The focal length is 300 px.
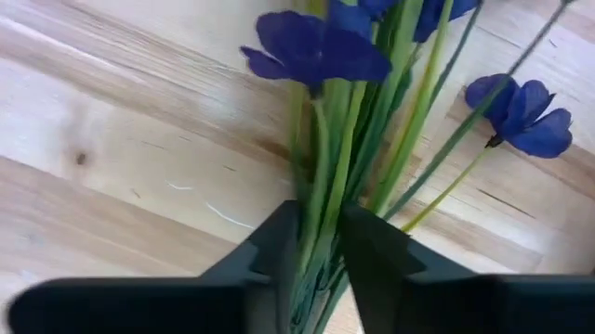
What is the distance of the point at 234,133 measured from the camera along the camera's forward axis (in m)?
0.104

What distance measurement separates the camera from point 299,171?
0.100 metres

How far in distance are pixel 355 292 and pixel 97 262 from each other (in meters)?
0.097

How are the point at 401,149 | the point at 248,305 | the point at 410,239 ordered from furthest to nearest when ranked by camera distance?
the point at 401,149, the point at 410,239, the point at 248,305

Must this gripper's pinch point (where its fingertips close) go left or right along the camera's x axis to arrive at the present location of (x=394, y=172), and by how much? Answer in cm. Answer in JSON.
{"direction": "right", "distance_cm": 2.1}

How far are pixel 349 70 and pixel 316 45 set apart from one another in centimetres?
1.1

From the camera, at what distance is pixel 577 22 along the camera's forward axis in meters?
0.098

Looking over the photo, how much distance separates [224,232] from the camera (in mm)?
114

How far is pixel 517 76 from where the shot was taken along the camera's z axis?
10.2cm

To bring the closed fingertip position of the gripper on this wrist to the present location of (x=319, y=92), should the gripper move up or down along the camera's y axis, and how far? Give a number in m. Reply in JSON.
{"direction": "up", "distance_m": 0.040}

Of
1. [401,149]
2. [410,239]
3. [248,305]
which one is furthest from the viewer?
[401,149]

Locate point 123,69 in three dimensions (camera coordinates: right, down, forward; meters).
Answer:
(-0.056, -0.031, 0.098)

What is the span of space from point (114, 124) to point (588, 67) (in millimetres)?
163

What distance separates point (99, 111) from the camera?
0.330ft

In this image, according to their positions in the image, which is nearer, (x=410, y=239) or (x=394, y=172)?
(x=410, y=239)

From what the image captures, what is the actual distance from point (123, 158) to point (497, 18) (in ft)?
0.438

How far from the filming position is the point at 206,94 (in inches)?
3.97

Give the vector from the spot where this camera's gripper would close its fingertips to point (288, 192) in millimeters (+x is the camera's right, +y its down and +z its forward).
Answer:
(-13, -8, 1)

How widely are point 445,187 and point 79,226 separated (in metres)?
0.136

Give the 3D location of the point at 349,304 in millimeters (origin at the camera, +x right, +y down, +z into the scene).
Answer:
(21, 55, 117)

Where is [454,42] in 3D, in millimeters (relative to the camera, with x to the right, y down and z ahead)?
(51, -39, 96)

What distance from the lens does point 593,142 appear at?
0.359ft

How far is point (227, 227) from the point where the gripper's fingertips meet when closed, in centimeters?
3.7

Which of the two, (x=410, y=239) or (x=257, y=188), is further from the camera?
(x=257, y=188)

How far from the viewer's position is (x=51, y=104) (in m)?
0.099

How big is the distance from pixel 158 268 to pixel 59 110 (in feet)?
0.216
